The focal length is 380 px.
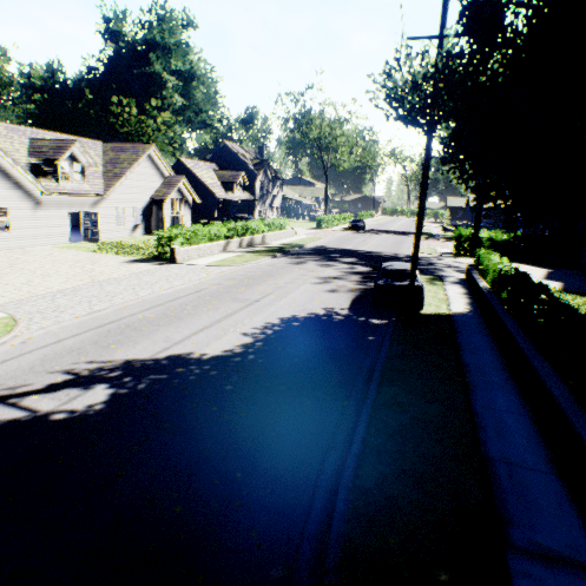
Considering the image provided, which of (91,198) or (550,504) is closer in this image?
(550,504)

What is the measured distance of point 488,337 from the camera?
1210 centimetres

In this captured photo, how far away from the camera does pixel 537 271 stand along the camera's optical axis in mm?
26636

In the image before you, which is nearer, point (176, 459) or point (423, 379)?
point (176, 459)

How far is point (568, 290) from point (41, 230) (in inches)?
1252

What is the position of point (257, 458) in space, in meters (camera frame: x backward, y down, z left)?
(-6.24, 2.62, 0.56)

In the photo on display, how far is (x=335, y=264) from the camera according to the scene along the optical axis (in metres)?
24.3

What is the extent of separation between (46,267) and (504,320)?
20041 mm

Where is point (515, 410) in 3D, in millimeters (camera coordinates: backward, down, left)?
(-7855, 2407, -4595)

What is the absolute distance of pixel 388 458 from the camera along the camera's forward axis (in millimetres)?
6228

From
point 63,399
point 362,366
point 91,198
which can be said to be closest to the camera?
point 63,399

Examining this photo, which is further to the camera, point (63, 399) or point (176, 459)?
point (63, 399)

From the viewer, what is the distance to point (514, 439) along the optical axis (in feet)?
22.7

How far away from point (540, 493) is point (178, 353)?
25.9ft

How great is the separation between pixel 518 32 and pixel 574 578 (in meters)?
9.69

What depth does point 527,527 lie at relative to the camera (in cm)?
506

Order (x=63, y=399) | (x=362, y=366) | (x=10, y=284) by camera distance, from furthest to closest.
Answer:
(x=10, y=284), (x=362, y=366), (x=63, y=399)

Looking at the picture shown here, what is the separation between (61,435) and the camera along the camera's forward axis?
649cm

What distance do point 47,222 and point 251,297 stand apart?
17466 mm

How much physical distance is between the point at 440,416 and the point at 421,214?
686 centimetres

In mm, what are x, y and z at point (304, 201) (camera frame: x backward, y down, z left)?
(-75100, -18709, -2443)

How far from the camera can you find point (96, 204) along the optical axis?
90.9 ft

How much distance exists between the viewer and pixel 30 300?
44.0 ft
